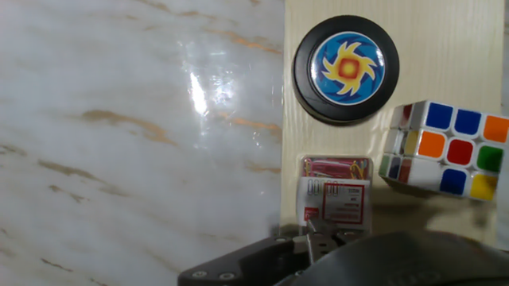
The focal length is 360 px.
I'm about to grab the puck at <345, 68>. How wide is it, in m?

approx. 0.073 metres

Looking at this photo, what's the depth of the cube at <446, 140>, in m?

approx. 0.225 metres

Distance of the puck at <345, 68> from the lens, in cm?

approx. 24.6 centimetres

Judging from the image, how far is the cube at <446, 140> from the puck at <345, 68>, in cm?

approx. 7.9 centimetres

